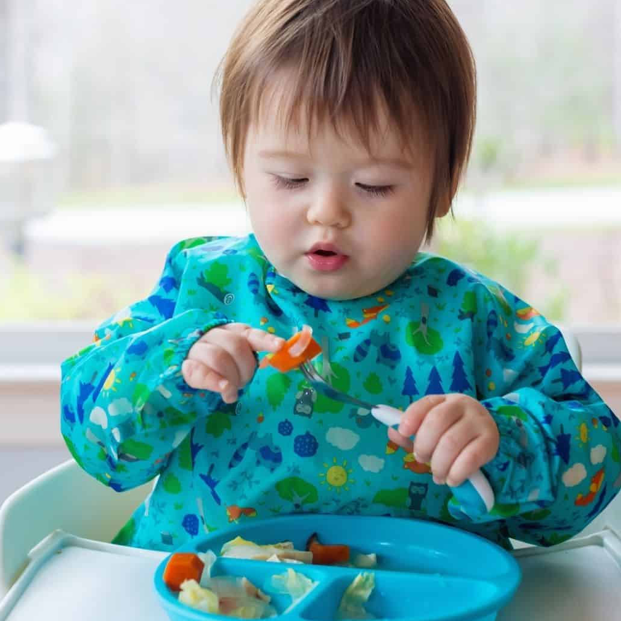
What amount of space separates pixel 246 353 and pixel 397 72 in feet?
0.91

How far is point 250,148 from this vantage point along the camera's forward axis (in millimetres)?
957

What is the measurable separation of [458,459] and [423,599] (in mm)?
104

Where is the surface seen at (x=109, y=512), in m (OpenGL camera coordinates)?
(-0.20, -0.20, -1.08)

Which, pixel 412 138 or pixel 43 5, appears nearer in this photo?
pixel 412 138

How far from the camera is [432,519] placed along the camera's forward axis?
96cm

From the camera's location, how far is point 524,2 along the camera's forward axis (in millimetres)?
1776

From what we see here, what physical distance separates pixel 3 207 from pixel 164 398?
41.6 inches

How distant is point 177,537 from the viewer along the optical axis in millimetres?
993

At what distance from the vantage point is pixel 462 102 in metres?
0.98

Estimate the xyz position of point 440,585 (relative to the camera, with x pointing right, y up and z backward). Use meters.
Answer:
(0.09, -0.20, -0.79)

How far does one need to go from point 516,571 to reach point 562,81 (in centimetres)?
120

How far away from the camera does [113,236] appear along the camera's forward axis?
1.86 metres

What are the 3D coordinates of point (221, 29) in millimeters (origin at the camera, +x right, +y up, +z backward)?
(-144, 459, -1769)

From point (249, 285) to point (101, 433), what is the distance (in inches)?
8.0

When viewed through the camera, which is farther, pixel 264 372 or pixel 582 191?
pixel 582 191

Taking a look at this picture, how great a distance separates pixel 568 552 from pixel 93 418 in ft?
1.40

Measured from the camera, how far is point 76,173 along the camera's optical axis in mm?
1827

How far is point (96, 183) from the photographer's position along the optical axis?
1.83 m

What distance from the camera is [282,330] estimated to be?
993mm
